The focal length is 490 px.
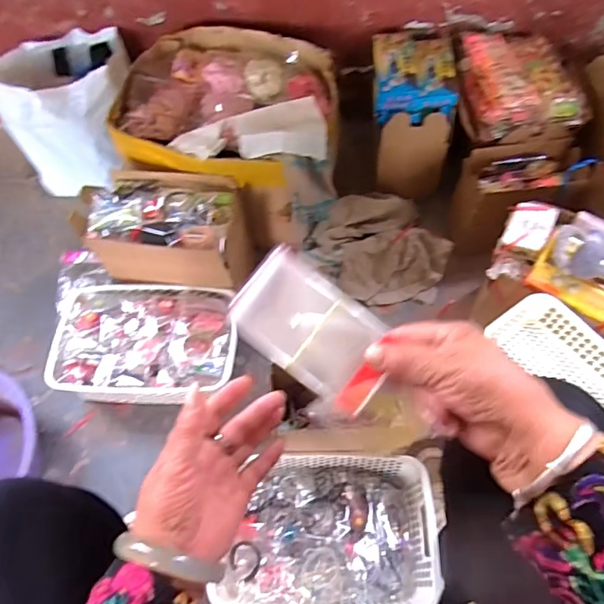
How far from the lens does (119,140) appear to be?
2.718 ft

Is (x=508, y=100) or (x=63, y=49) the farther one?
(x=63, y=49)

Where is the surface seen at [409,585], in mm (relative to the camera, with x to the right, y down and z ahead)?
(148, 392, 673)

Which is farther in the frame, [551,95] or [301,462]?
[551,95]

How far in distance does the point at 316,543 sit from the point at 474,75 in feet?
2.833

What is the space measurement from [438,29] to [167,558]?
1.071 m

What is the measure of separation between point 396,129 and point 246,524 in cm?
72.5

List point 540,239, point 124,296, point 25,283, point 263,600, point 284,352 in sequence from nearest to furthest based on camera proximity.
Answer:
point 284,352 → point 263,600 → point 540,239 → point 124,296 → point 25,283

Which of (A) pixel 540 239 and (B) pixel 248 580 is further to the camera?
(A) pixel 540 239

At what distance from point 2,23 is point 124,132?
481 millimetres

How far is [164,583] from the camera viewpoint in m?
0.299

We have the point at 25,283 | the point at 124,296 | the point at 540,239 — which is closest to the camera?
the point at 540,239

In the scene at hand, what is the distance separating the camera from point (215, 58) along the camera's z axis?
36.76 inches

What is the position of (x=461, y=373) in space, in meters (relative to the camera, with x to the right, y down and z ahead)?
(0.097, 0.044, 0.298)

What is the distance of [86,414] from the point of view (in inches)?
33.10

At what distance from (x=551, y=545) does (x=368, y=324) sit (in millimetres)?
172

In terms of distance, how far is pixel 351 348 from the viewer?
1.115 feet

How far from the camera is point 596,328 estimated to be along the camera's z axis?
65.8 centimetres

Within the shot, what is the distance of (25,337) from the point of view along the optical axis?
0.951 m

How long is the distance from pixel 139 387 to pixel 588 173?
33.52 inches

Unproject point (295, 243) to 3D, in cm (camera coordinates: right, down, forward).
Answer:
(-1.3, -11.5, 95.4)

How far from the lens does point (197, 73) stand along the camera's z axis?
0.910 metres

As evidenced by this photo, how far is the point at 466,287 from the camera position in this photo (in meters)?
0.942
